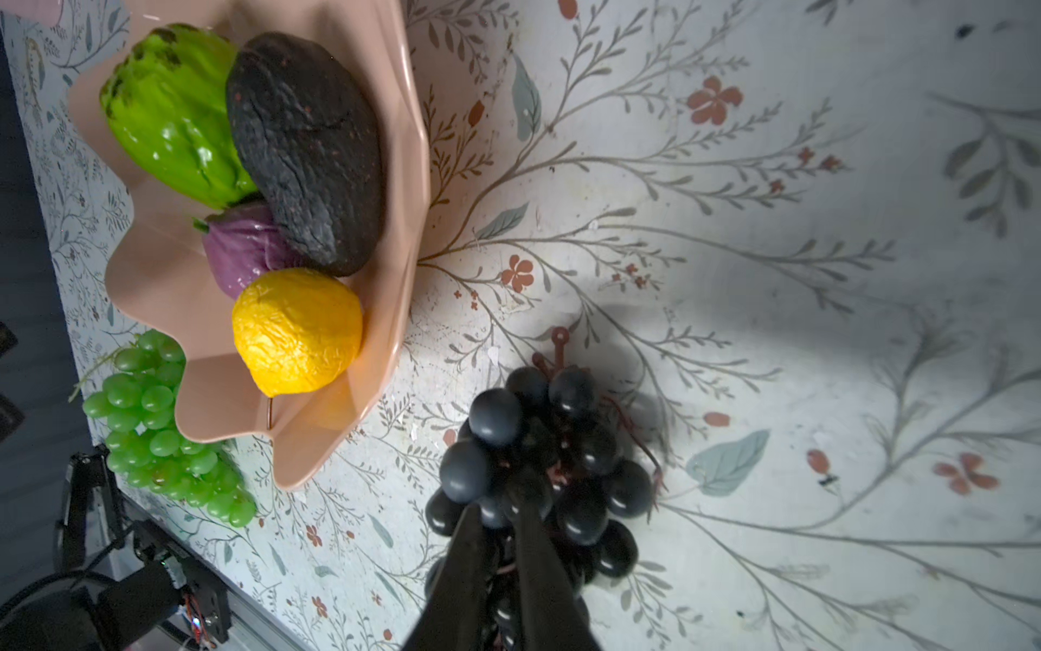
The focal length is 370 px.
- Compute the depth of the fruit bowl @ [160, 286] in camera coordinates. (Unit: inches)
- Somewhere near 8.7 inches.
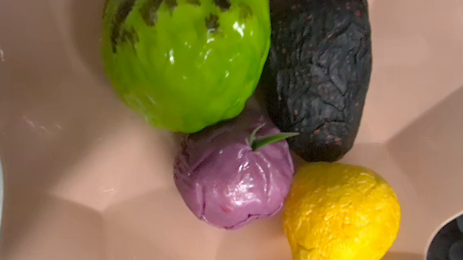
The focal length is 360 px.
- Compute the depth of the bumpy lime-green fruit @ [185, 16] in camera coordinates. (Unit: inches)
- Somewhere near 5.0 inches.
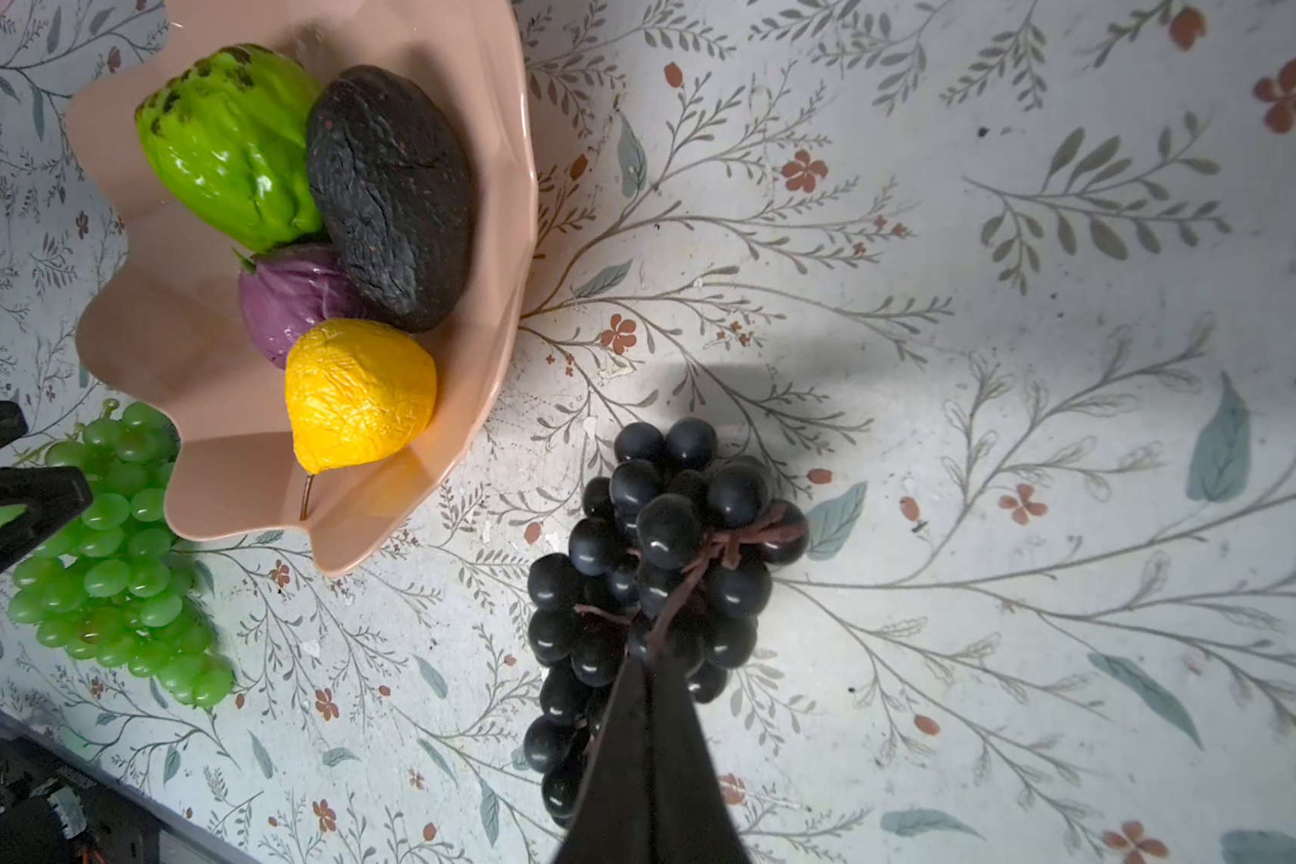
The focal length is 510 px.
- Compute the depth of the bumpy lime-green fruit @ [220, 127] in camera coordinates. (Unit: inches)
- Somewhere near 7.4 inches.
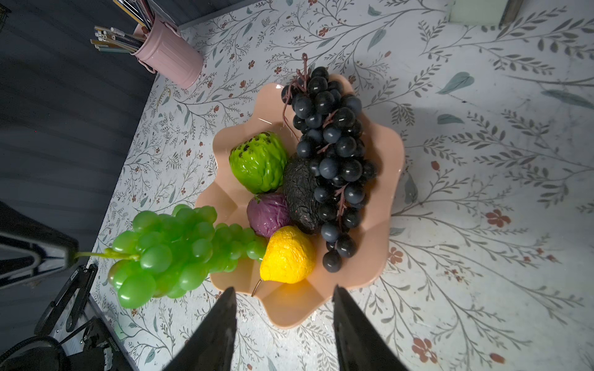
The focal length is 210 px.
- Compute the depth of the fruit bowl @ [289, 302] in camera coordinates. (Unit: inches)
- Somewhere near 7.9 inches.
